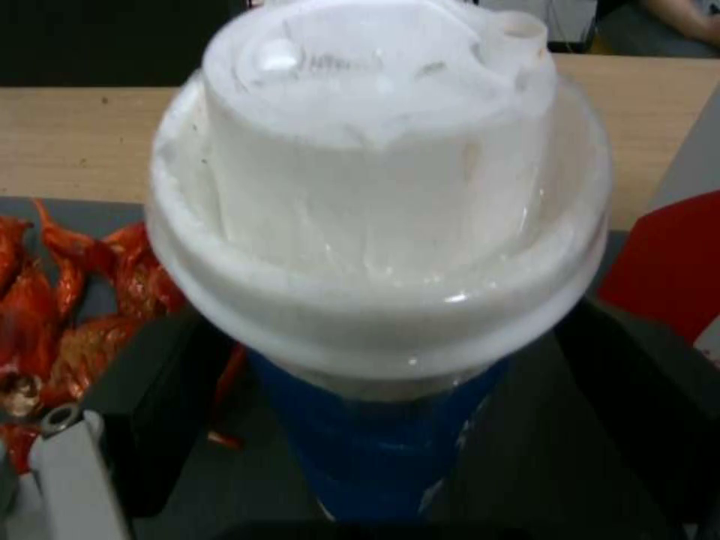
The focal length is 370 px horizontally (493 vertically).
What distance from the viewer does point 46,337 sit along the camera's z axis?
0.514 feet

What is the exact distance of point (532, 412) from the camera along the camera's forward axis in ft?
0.558

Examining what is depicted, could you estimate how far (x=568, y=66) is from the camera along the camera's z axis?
1.268 feet

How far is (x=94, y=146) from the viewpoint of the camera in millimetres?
286

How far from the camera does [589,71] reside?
0.386 m

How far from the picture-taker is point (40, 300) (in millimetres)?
165

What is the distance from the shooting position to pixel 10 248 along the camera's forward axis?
0.562 ft

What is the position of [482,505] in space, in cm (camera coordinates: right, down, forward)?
(4.9, 7.1, 14.7)

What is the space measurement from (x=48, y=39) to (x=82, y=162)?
0.371 feet

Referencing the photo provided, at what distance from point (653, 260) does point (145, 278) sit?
0.746ft

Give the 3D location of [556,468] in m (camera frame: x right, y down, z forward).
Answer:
(0.085, 0.064, 0.157)

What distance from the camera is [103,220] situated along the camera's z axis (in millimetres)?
232

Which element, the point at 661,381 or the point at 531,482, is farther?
the point at 531,482

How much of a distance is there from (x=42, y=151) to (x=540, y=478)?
0.374 meters

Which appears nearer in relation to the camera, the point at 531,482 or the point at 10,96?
the point at 531,482

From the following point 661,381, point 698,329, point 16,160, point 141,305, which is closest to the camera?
point 661,381

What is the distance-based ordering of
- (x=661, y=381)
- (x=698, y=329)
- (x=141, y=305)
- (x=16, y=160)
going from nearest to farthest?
(x=661, y=381) → (x=698, y=329) → (x=141, y=305) → (x=16, y=160)

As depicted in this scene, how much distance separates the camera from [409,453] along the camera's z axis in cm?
7.3

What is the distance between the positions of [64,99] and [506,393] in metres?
0.403

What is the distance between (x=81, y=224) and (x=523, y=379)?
271 millimetres

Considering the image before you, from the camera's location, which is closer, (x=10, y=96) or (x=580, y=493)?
(x=580, y=493)

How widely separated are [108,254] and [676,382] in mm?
237

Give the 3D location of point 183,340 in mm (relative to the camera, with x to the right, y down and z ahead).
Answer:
(-42, 12, 86)
